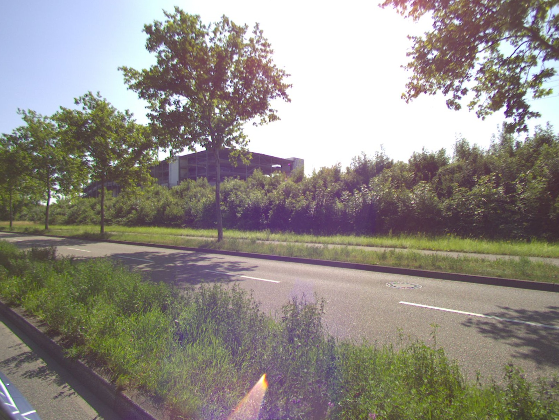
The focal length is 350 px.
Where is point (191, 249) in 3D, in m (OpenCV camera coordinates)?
(-3.96, 1.73, 15.69)

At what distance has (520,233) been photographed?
17540 mm

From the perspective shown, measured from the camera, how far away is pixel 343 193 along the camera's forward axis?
25.8 m

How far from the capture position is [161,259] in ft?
40.8

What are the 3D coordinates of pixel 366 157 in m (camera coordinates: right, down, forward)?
(7.61, -4.47, 30.57)

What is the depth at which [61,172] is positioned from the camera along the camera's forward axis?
36727 mm

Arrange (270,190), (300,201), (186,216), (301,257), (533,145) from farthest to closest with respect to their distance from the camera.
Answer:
1. (186,216)
2. (270,190)
3. (300,201)
4. (533,145)
5. (301,257)

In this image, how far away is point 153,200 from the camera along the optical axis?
2003 inches

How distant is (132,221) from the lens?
45496 millimetres

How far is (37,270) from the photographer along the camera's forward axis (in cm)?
618

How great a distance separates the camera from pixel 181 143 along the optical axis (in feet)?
62.2

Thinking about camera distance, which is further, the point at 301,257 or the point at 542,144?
the point at 542,144

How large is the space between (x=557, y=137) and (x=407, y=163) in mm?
9310

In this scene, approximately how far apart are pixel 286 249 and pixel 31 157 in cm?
3473

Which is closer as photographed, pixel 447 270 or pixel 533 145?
pixel 447 270

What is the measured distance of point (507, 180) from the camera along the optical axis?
2025 centimetres

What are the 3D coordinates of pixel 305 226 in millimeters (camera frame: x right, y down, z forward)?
(2008, 1238, 26966)

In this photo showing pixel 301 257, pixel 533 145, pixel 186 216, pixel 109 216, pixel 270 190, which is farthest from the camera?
pixel 109 216

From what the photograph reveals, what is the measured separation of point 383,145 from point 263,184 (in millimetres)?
14171

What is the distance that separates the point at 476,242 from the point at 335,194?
14567 mm

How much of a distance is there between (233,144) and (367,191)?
32.3ft

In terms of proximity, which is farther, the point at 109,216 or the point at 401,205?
the point at 109,216

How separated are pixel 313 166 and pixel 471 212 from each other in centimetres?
1449
